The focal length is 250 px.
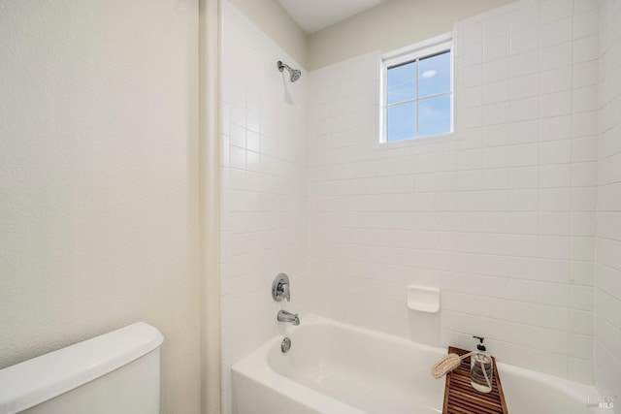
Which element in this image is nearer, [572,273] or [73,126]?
[73,126]

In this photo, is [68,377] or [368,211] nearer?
[68,377]

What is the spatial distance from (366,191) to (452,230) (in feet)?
1.90

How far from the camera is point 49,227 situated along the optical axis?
789 mm

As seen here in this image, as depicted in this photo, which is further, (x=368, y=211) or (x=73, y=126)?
(x=368, y=211)

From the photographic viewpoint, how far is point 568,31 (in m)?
1.21

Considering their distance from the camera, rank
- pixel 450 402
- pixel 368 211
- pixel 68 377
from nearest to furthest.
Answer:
pixel 68 377 < pixel 450 402 < pixel 368 211

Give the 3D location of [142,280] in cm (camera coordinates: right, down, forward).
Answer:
(-69, 30, 101)

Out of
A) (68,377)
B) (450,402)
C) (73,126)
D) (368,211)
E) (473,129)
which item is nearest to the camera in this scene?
(68,377)

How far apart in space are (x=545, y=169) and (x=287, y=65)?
5.34 ft

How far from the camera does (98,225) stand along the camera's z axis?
0.89 meters

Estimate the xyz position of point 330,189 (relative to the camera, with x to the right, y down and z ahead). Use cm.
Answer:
(15, -13, 188)

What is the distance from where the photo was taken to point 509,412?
1.25m

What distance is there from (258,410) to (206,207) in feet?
3.28

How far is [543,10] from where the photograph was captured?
125cm

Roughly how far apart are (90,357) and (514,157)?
1.97 m

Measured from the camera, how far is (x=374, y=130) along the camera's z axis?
67.2 inches

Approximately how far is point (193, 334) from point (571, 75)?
2221 millimetres

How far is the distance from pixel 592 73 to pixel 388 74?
40.7 inches

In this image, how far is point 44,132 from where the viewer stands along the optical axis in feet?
2.56

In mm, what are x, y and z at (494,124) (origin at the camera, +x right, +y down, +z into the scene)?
(1007, -452, 1355)

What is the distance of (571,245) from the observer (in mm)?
1199

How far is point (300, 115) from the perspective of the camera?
6.21 ft
